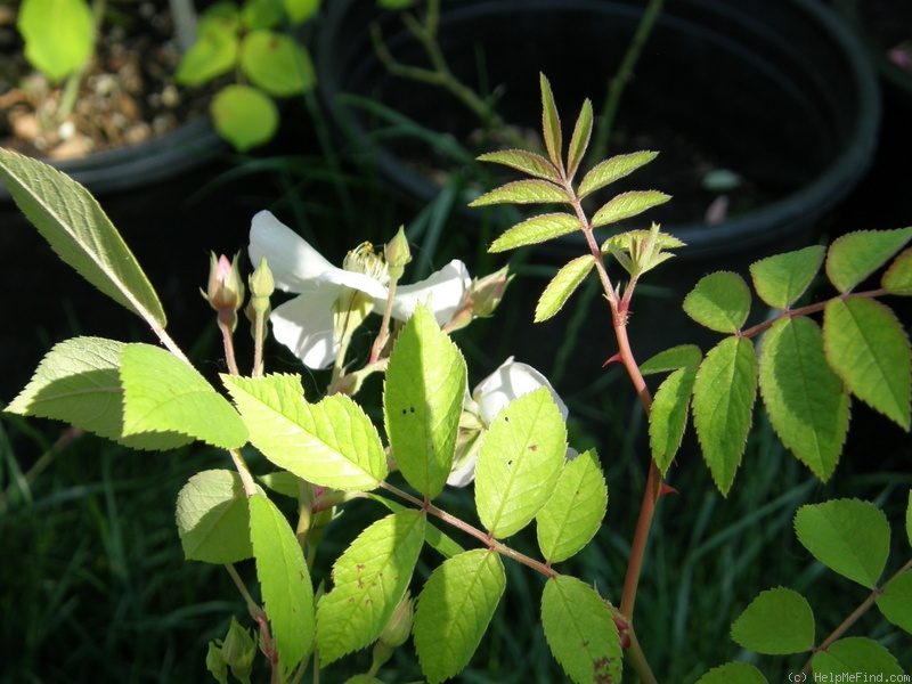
1. Estimate depth: the unopened flower bud near <225, 284>.
Roughly 33.2cm.
2. Tell me how far into the scene the light green leaflet near <424, 402> sits, measured from the camera.
Roughly 29.0cm.
3. For this image, determine the depth of the spot at pixel <190, 400>.
Roughly 27.7cm.
4. How far away from the viewer does the spot at pixel <405, 380> sit?
Roughly 28.8cm.
5. camera to the round green leaf near <846, 538> distance pls
Roughly 32.7cm.
6. Who's closer to the camera, the white flower bloom near <334, 284> or the spot at pixel <807, 447>?
The spot at pixel <807, 447>.
